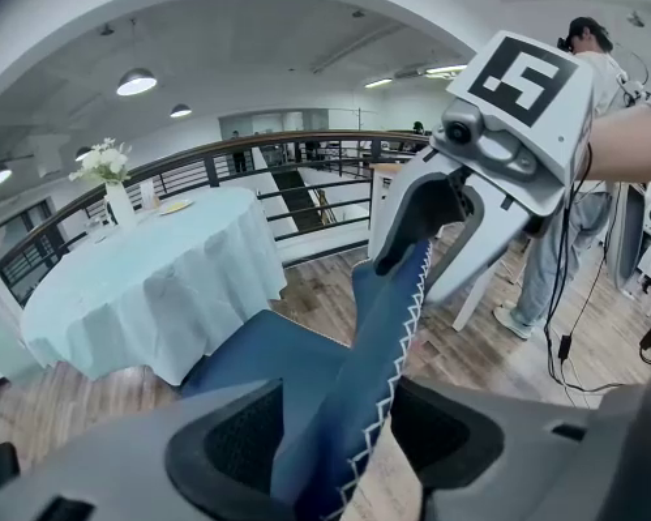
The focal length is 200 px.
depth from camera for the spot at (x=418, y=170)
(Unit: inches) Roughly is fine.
6 inches.
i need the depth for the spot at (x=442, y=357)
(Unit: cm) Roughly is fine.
86 centimeters.
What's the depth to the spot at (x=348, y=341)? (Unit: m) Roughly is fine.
1.00 meters.
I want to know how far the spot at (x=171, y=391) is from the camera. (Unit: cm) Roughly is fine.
76 centimeters.
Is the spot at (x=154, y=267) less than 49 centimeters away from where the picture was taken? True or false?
True.
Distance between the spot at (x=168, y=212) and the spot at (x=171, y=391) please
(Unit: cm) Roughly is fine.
90 centimeters.
